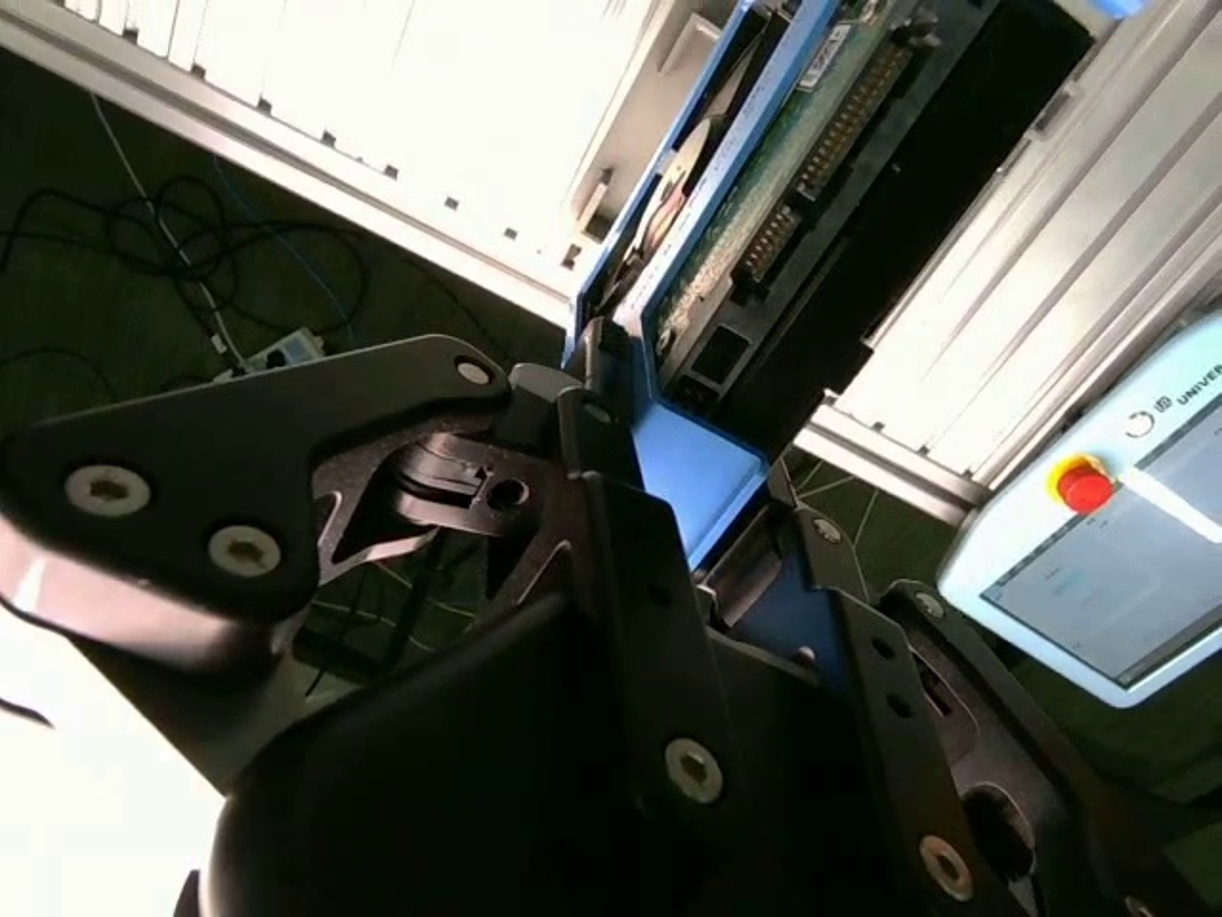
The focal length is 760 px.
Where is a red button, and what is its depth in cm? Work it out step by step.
Location: (1083, 486)
Edge pixels: (1066, 470), (1101, 506)
Size in pixels = √((1101 - 1066)² + (506 - 470)²) = 50 px
Physical size ≈ 3.1 cm
Depth = focal length · physical size / size in pixels = 760 · 3.1 / 50 = 47.1 cm
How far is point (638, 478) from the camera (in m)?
0.107
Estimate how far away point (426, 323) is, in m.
1.376
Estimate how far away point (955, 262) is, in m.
0.467
